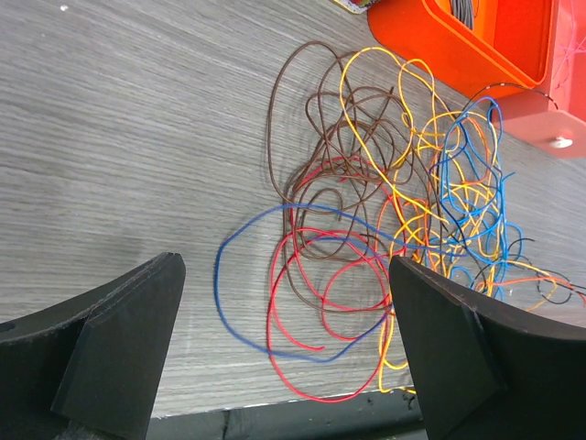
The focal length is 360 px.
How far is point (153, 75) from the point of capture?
208 millimetres

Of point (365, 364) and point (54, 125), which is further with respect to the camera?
point (365, 364)

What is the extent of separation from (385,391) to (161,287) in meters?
0.287

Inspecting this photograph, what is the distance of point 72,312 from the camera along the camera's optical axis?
0.279 feet

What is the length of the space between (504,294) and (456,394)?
38.4cm

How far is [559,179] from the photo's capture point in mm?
490

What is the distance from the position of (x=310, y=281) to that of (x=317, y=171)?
0.269 feet

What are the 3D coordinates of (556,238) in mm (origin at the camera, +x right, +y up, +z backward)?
(359, -23, -486)

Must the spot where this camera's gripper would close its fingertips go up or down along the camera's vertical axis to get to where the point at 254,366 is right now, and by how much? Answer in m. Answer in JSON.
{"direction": "down", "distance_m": 0.080}

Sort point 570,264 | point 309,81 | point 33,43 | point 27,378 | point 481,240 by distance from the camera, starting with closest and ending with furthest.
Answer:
point 27,378, point 33,43, point 309,81, point 481,240, point 570,264

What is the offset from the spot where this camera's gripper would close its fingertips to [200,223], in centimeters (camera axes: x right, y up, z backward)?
(-5.5, 1.7, -7.5)

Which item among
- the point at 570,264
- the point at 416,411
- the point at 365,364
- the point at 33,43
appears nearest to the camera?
the point at 33,43

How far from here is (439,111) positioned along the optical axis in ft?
1.140

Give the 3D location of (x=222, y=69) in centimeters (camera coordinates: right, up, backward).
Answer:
(-4.6, 9.8, -23.1)

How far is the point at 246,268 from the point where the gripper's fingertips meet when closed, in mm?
97

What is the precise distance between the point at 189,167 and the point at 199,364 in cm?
12.3

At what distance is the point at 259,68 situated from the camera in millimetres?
245

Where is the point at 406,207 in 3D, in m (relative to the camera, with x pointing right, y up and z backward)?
(0.101, 0.013, -0.321)

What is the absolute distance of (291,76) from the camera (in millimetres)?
259

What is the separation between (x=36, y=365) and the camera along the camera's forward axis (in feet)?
0.210

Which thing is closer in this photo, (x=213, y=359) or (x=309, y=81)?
(x=213, y=359)

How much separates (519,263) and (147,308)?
1.491 feet

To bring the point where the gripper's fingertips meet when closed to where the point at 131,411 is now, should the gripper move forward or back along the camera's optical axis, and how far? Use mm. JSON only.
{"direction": "back", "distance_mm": 47}

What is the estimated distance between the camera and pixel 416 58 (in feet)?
1.041

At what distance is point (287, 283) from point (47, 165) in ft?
0.529

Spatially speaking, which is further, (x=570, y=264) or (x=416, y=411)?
(x=570, y=264)

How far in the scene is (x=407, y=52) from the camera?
12.27 inches
